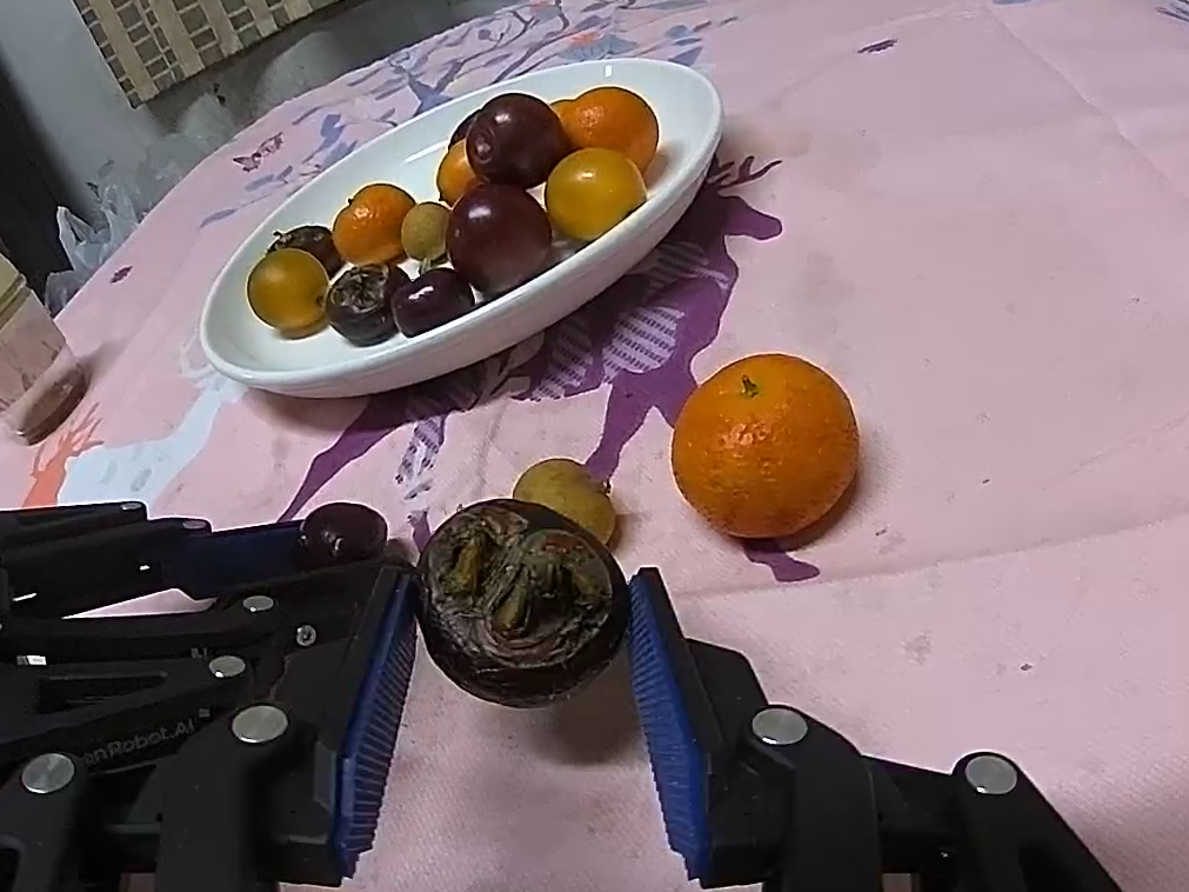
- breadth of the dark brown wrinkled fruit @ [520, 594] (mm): 33
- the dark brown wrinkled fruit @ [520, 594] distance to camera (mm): 111
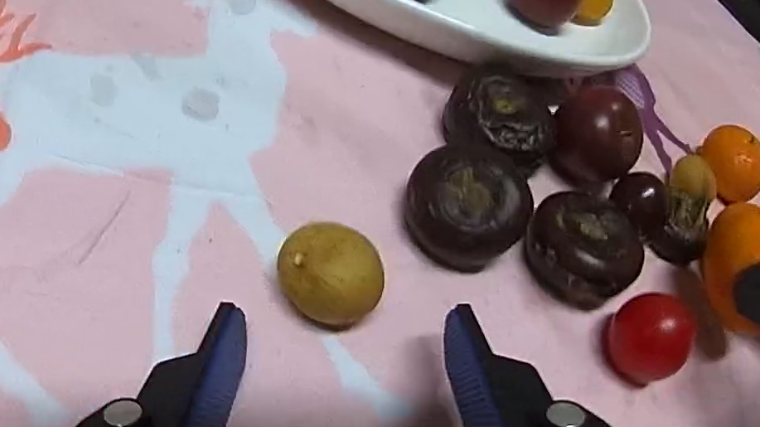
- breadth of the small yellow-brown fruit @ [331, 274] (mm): 28
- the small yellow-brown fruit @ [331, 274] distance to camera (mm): 120
